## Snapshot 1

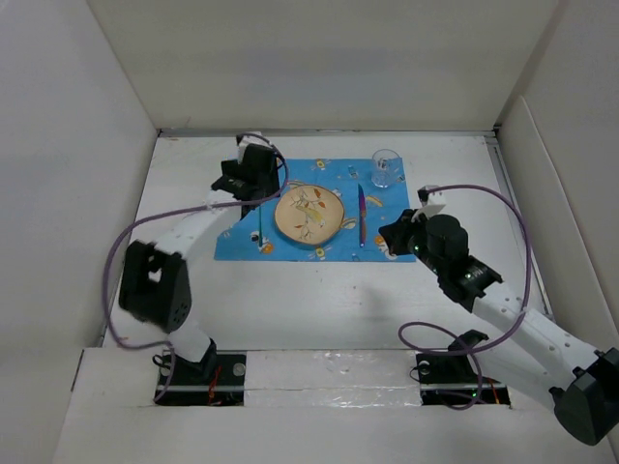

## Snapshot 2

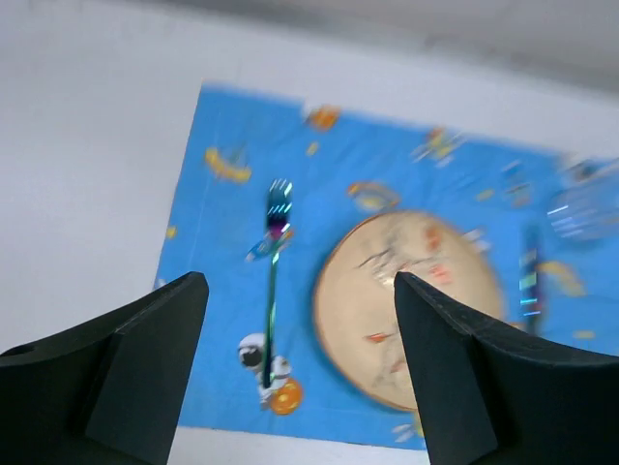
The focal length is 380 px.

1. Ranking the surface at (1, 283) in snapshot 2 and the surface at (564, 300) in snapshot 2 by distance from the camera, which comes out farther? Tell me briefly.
The surface at (564, 300) in snapshot 2, I'd say.
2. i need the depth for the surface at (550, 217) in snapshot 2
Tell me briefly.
The depth is 45.1 centimeters.
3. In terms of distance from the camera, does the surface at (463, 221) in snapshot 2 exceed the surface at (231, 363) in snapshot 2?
Yes
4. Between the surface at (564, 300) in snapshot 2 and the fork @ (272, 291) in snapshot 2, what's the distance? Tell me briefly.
I get 33.3 centimeters.
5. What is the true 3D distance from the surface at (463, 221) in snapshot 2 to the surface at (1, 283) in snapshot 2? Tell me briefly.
Just about 48.0 centimeters.
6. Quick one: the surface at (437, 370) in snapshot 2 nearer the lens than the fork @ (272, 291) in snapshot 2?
Yes
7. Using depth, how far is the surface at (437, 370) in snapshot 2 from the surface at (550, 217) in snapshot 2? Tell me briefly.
It's about 43.6 centimeters.
